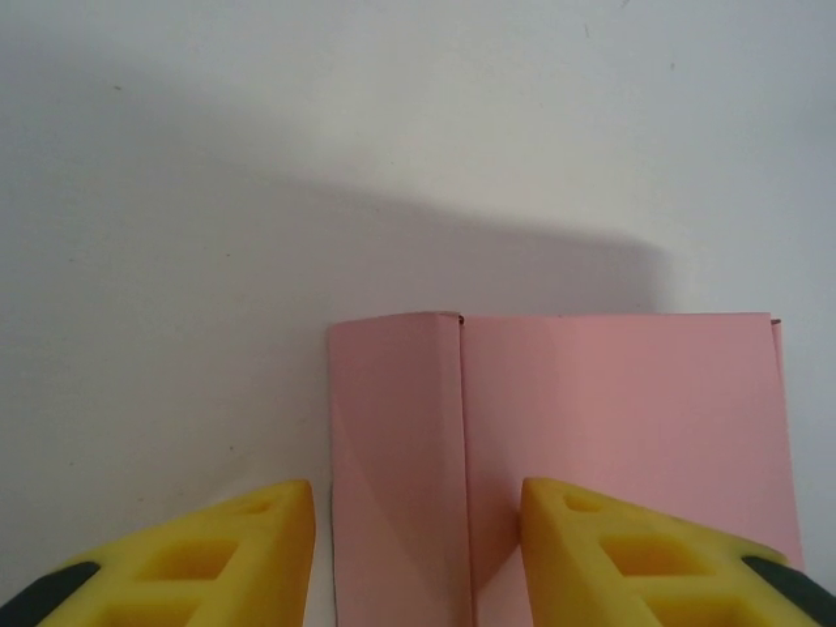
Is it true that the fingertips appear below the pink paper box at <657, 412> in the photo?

yes

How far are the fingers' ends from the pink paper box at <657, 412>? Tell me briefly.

approx 6.5 centimeters

